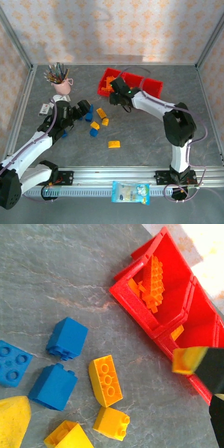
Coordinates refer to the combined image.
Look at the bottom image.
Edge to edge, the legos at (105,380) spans 1.4in.
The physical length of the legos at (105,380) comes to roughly 2.5in.
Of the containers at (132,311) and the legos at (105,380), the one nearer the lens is the legos.
